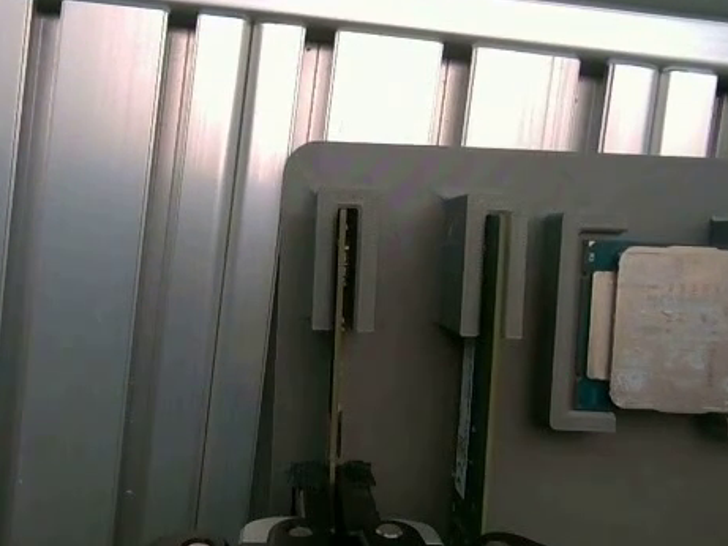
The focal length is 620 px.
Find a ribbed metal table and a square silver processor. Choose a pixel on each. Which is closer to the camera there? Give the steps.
Ribbed metal table: pixel (19, 275), depth: about 18.3 cm
Square silver processor: pixel (682, 332), depth: about 16.0 cm
Compare the depths: 16.0 < 18.3
Closer: square silver processor
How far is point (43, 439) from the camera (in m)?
0.183
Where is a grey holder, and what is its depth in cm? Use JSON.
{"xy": [414, 196], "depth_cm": 17.3}
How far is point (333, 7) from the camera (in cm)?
17.9
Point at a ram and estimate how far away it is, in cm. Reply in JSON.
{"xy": [338, 354], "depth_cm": 15.8}
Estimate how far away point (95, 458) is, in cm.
18.3
